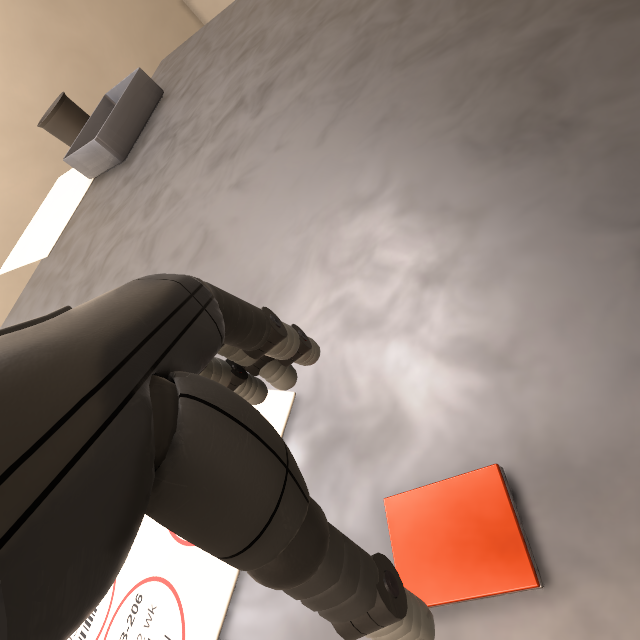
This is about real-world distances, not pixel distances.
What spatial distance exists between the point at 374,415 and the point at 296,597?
18.2cm

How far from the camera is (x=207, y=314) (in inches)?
4.10

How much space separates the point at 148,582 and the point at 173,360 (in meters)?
0.309

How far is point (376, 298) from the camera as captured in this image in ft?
1.036

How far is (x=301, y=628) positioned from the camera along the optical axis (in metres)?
0.237

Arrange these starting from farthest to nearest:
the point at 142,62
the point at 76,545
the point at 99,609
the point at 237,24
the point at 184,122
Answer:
the point at 142,62
the point at 237,24
the point at 184,122
the point at 99,609
the point at 76,545

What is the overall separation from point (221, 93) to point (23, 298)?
60.5cm

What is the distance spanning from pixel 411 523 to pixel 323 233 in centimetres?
24.9

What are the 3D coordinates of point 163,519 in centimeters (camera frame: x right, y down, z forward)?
(-2.6, 3.3, 7.5)

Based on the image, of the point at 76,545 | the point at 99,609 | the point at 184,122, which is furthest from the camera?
the point at 184,122

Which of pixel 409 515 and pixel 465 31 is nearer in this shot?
pixel 409 515

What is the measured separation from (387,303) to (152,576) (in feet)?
0.835

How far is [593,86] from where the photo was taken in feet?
0.936

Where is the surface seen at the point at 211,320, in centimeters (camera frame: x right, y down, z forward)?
(-2.5, 0.0, 10.4)

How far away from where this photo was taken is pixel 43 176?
5.565 feet

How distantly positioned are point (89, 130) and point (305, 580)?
1251 mm

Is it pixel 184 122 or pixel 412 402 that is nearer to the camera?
pixel 412 402

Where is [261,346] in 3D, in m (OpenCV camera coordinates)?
(-0.019, 0.009, 0.147)

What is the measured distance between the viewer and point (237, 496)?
2.99 inches

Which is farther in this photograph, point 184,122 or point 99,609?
point 184,122

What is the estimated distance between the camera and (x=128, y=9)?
6.461 ft

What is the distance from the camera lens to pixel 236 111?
0.680m

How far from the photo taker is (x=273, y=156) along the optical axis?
1.727 ft
